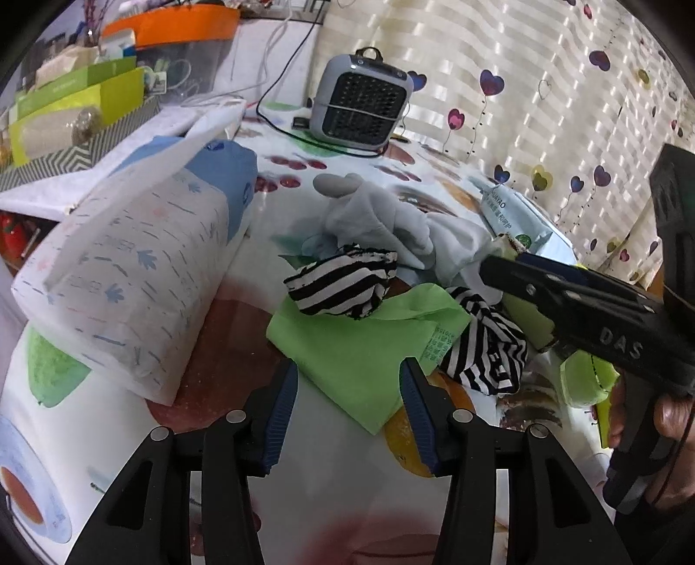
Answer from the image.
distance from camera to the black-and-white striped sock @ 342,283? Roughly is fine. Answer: 122 mm
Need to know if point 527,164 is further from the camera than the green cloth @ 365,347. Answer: Yes
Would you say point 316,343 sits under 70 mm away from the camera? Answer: No
